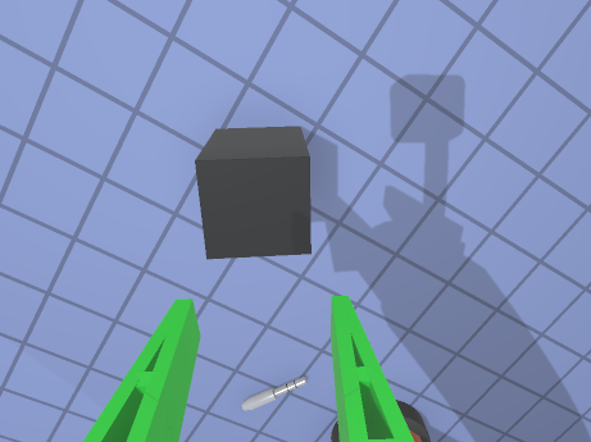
EE vertical move in image to aim at the plug seen at (272, 393) = down
the spot at (201, 140) distance from viewpoint (inches) = 10.6
the block seen at (255, 192) offset from gripper (L/R) (inches; count left as positive) = +0.5
end effector lateral offset to the spot at (149, 104) (inches; use signs: + is left) = +3.4
forward reach from fingertips to the spot at (149, 104) (inches) = 7.0
